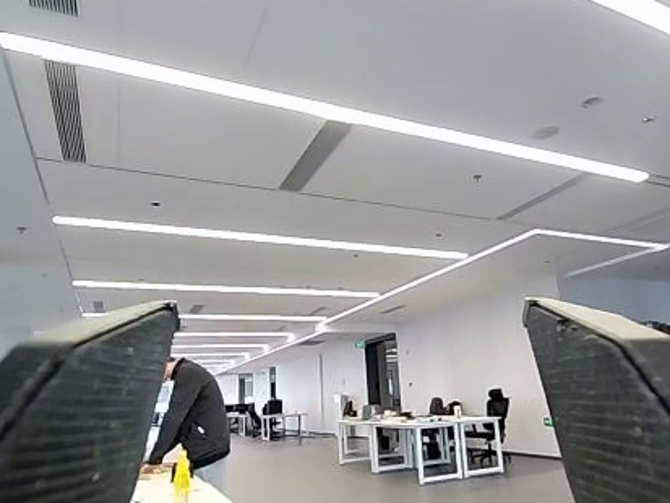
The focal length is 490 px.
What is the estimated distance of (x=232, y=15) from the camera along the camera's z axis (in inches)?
89.33

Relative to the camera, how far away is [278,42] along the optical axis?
7.992 ft

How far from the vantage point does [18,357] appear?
0.069 m

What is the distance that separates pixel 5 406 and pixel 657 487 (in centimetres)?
8.6

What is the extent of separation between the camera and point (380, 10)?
7.536 ft

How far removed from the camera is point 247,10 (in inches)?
88.78

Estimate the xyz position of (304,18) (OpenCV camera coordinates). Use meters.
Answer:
(-0.138, -1.044, 2.311)

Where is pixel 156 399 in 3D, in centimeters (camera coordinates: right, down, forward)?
(-3.6, 3.0, 9.8)

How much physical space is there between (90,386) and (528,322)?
0.267 feet

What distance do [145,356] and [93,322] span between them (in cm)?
1.4

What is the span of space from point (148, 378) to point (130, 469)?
0.016 m

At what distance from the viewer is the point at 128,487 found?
8.7 cm

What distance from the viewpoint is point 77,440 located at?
0.072 meters

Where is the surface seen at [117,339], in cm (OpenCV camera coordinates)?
(-3.6, 1.5, 8.1)

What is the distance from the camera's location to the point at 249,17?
2282mm

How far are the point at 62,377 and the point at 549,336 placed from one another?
80mm

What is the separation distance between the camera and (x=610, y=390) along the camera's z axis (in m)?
0.071
